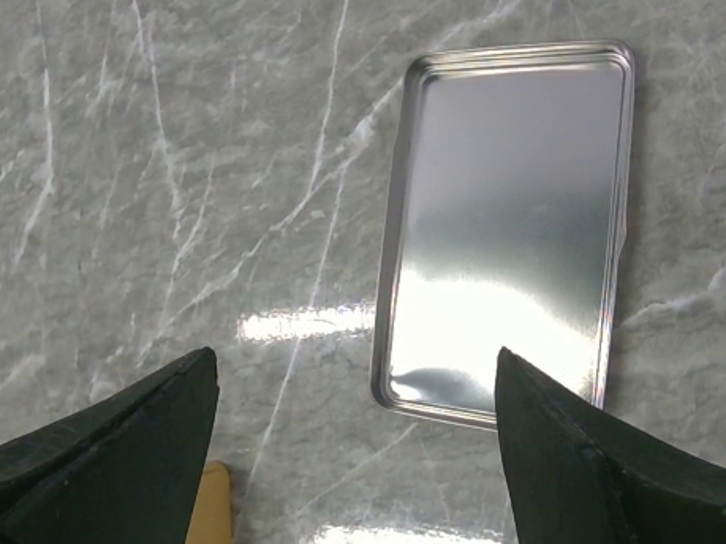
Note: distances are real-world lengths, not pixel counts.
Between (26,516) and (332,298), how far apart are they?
292mm

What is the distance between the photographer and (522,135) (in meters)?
0.323

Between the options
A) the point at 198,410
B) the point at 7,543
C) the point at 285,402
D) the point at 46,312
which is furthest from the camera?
the point at 46,312

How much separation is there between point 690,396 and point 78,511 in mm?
270

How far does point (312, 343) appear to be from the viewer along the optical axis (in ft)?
1.186

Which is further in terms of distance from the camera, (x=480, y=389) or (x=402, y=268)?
(x=402, y=268)

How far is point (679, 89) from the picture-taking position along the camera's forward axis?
0.294 meters

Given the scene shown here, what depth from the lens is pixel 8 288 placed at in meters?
0.482

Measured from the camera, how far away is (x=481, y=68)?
336 mm

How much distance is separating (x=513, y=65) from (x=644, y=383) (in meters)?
0.175

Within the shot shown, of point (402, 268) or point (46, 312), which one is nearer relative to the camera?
point (402, 268)

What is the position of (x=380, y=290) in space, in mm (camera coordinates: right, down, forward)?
(10, 10, 346)

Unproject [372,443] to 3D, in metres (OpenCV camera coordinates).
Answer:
(0.005, 0.094, 0.338)

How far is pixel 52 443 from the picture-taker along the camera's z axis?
87 mm

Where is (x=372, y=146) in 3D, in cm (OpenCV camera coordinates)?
(0.5, -7.2, 36.0)

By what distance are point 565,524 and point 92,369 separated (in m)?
0.409

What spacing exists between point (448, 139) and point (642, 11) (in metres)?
0.113

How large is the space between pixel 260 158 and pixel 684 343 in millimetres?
262

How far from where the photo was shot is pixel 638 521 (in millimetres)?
65

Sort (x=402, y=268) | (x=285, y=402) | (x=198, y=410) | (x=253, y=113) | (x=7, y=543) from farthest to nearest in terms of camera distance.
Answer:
1. (x=253, y=113)
2. (x=285, y=402)
3. (x=402, y=268)
4. (x=198, y=410)
5. (x=7, y=543)

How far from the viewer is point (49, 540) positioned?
7.3 centimetres

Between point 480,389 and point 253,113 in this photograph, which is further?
point 253,113

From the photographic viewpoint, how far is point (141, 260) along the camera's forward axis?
42.6 centimetres
